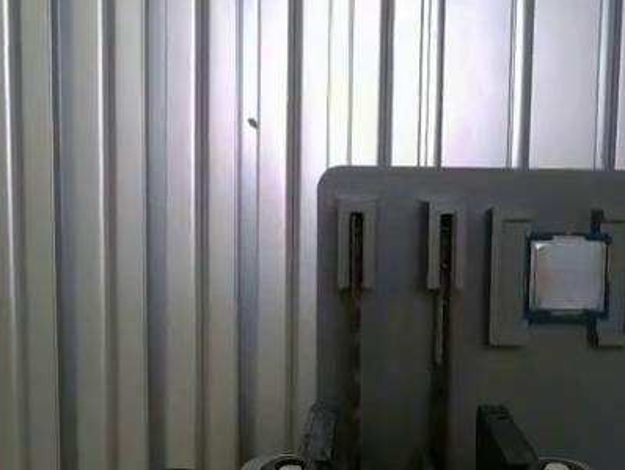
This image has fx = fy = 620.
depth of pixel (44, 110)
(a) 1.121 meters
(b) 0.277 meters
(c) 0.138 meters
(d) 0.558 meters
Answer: (b) 0.277 meters
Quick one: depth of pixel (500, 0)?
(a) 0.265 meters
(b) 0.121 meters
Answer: (a) 0.265 meters
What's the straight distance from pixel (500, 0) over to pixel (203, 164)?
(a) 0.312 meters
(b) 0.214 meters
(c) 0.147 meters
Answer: (c) 0.147 meters
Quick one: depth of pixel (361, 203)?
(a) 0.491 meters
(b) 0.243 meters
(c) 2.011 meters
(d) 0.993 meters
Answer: (b) 0.243 meters
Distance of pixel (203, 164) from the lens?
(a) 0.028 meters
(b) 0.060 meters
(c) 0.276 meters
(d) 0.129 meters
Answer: (c) 0.276 meters
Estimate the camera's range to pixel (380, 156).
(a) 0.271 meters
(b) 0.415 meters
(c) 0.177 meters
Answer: (a) 0.271 meters
